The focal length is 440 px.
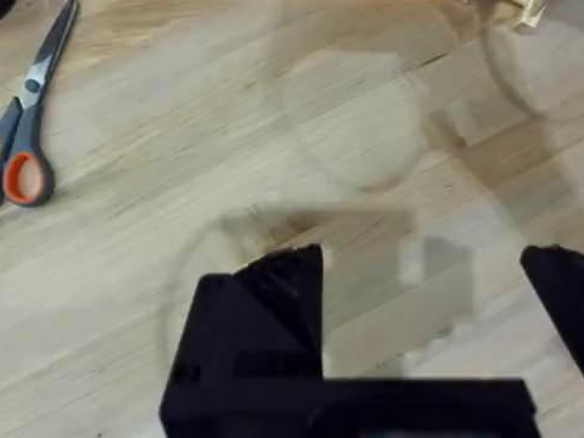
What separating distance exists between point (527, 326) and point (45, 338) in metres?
0.432

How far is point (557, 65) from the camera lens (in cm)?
41.5

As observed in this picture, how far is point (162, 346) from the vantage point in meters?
0.401

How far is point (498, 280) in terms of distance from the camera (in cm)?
39.7

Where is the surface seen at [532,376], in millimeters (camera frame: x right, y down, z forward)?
(219, 144, 389)

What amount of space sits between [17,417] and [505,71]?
54.3 cm

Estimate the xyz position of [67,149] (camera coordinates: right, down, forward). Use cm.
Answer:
(-20.4, -6.4, 42.0)

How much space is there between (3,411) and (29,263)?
12.9cm

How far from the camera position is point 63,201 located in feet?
1.364

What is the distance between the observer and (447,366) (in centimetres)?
39.1

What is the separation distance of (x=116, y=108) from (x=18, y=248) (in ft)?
0.499

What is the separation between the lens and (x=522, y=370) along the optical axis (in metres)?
0.389

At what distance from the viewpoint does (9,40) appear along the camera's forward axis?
16.95 inches

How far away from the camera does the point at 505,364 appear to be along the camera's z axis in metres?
0.390

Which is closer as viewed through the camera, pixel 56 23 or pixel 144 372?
pixel 144 372

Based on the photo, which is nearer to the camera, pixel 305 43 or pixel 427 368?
pixel 427 368

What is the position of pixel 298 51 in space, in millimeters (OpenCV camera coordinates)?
(7, -159, 423)

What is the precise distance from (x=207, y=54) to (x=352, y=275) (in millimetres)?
247

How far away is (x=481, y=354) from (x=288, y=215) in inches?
8.51

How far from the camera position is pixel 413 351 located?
39.3 centimetres
